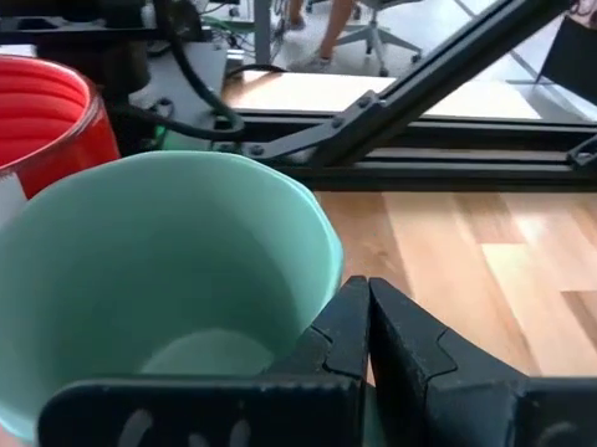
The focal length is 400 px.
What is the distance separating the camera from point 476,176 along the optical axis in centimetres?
24.4

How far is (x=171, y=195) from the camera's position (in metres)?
0.142

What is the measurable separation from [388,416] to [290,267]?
0.071 metres

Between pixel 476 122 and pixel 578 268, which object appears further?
pixel 476 122

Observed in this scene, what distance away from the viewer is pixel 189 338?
170 mm

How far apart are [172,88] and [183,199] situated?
15.0 centimetres

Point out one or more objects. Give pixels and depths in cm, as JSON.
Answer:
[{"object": "teal mug", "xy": [146, 273], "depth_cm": 15.2}]

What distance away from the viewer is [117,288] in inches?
5.79

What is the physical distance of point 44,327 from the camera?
121mm

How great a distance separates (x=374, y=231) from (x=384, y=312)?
0.136m

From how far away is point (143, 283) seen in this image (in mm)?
154

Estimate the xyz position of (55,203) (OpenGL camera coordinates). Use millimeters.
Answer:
(-70, 6, -122)

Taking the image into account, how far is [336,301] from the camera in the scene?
0.087 metres

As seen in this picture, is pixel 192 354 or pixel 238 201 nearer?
pixel 238 201

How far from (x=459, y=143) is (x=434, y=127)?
0.86 inches

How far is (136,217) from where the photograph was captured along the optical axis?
141mm

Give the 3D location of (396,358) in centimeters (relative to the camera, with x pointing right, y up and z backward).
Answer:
(1.8, -2.5, -7.3)
